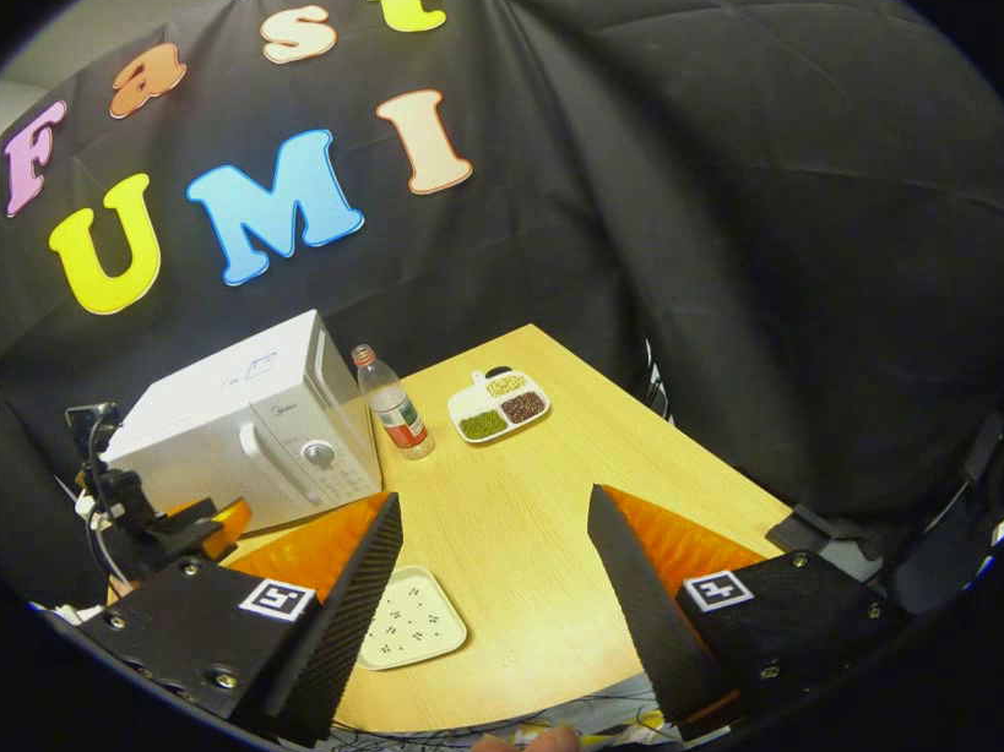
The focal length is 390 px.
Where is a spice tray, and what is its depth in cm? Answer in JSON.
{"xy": [504, 401], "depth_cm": 63.2}
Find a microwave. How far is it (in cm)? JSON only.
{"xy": [248, 428], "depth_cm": 40.6}
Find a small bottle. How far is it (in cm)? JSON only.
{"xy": [373, 372], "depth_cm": 52.3}
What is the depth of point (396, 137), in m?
0.762
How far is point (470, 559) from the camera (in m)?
0.392
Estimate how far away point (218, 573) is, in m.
0.064
